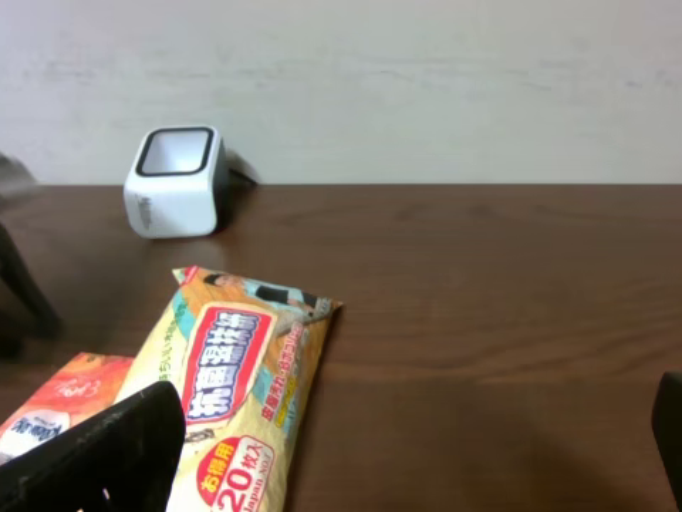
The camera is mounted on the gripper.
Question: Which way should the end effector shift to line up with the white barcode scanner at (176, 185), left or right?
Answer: Left.

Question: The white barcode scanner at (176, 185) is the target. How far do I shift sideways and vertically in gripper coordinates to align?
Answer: Left by 23.7 cm, down by 5.7 cm.

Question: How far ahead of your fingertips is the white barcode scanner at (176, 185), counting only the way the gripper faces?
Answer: 37.3 cm.

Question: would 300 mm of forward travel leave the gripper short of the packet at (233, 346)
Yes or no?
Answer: No.

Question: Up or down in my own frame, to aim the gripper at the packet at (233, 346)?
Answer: Down.

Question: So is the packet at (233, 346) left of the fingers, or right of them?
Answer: Left.

